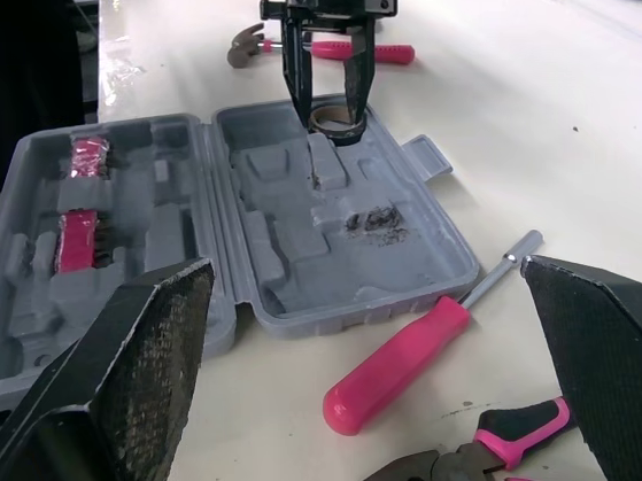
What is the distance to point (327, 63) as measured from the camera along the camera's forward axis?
0.43m

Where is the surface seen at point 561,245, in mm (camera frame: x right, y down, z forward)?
(149, 3, 276)

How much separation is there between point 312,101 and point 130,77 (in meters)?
0.19

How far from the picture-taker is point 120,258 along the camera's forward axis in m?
0.24

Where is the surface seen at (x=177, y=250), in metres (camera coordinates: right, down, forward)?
(-0.076, 0.005, 0.241)

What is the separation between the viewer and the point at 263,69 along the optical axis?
16.77 inches

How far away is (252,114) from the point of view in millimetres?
328

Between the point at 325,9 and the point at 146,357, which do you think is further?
the point at 325,9

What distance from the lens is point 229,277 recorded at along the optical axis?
23.0 cm

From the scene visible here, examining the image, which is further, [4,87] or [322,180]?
[4,87]

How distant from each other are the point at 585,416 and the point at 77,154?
31.3 cm

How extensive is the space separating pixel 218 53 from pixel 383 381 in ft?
1.25

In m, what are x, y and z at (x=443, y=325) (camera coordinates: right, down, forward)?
(0.059, 0.041, 0.214)

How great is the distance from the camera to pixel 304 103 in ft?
1.03

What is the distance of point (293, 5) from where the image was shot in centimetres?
28.4

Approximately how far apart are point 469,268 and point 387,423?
0.09 meters

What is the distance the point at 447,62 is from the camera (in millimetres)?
450

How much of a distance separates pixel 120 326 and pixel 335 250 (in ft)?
0.64

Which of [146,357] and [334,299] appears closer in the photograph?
[146,357]

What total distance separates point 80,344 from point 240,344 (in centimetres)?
16.3

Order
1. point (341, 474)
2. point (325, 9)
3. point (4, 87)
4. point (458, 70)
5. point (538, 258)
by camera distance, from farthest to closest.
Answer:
point (4, 87) → point (458, 70) → point (325, 9) → point (341, 474) → point (538, 258)

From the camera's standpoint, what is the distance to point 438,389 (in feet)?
0.68

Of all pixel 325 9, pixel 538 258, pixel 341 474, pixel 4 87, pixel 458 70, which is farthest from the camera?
pixel 4 87
